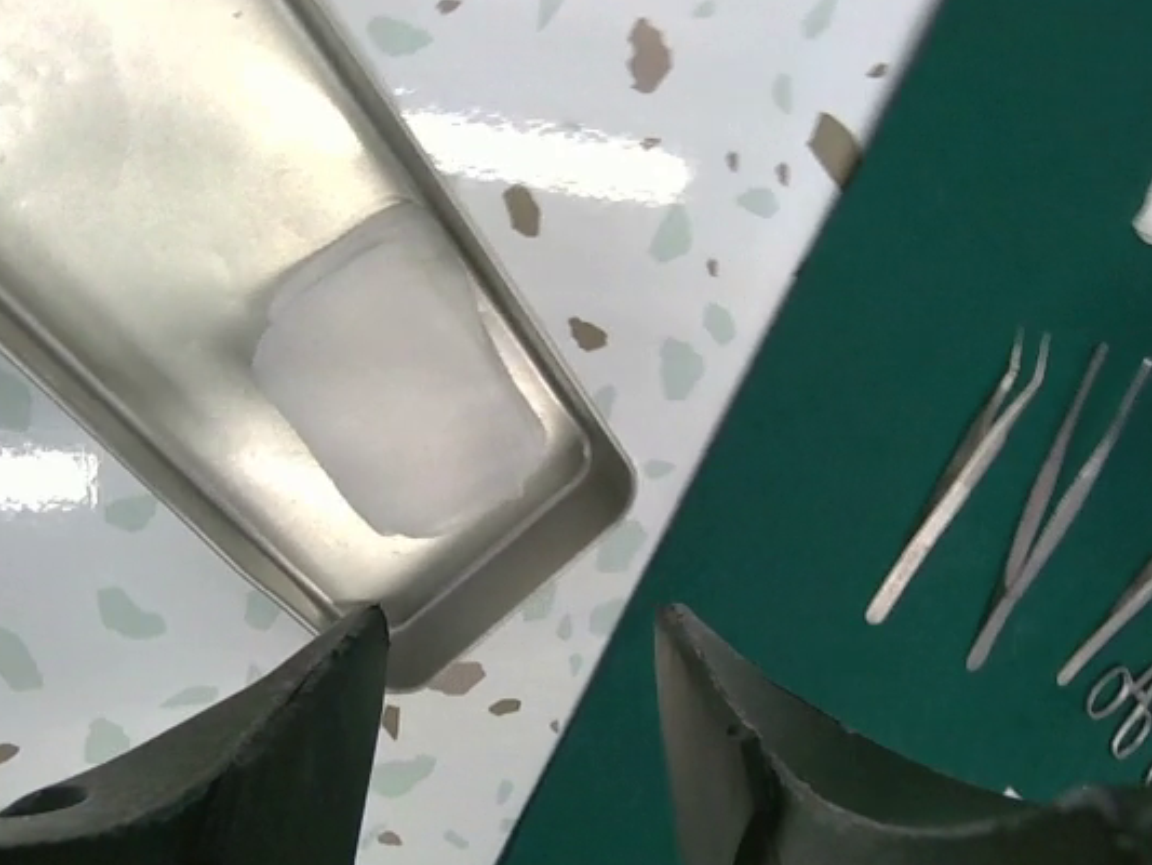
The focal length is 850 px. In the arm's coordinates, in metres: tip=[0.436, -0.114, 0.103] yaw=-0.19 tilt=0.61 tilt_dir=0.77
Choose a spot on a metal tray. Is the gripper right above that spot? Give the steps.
Metal tray: pixel (599, 491)
Where the gripper would land: (420, 476)
Gap right in the picture ~ 0.053 m
Gap up in the picture ~ -0.014 m
Picture right, in the arm's axes = (cos(yaw), sin(yaw)) = (cos(-0.19), sin(-0.19)) = (0.982, -0.189)
Picture up, in the arm's axes = (-sin(yaw), cos(yaw)) = (0.189, 0.982)
Move = gap right * picture right + gap up * picture up = 0.053 * (0.982, -0.189) + (-0.014) * (0.189, 0.982) = (0.049, -0.024) m
Goal = tip + move = (0.436, -0.114) + (0.049, -0.024) = (0.485, -0.138) m
Distance to move = sqrt(0.049**2 + (-0.024)**2) = 0.055 m
Lined up (within 0.02 m)? 0.055 >= 0.02, so no
